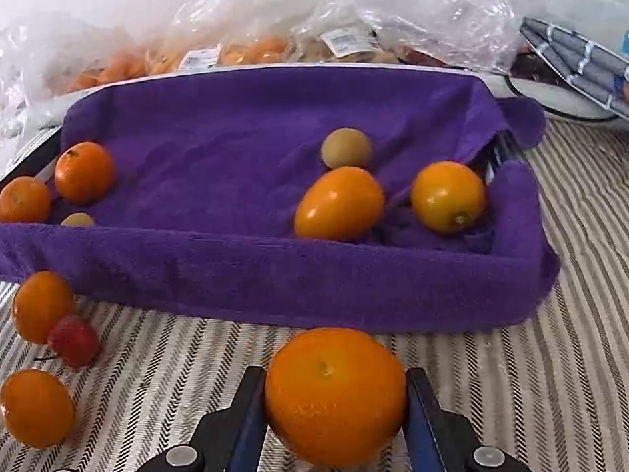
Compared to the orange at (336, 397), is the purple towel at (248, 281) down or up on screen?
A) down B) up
B)
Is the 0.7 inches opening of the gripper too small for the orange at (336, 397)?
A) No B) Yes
B)
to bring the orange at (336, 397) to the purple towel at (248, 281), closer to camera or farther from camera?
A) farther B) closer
A)
